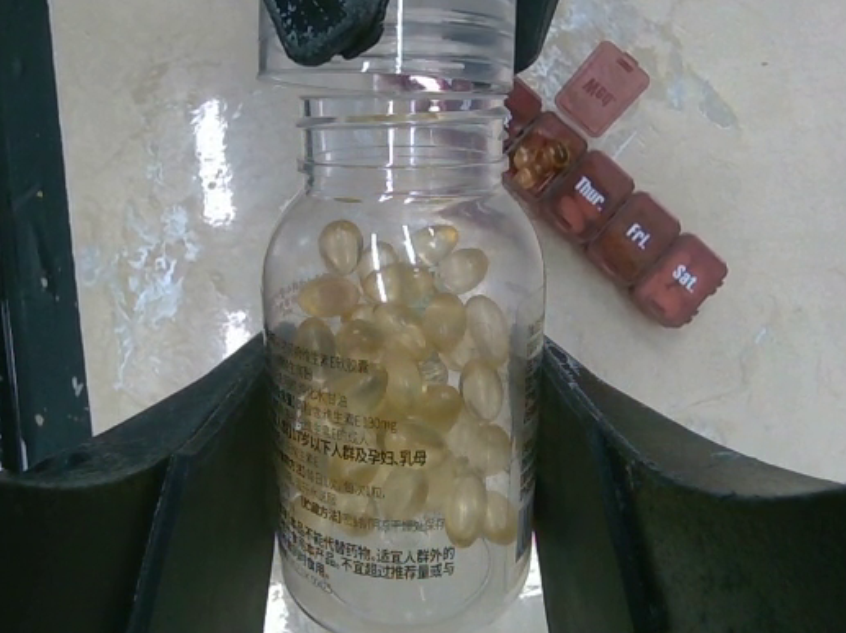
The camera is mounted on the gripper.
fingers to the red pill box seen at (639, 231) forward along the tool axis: 118mm.
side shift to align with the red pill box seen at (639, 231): Right: 105mm.
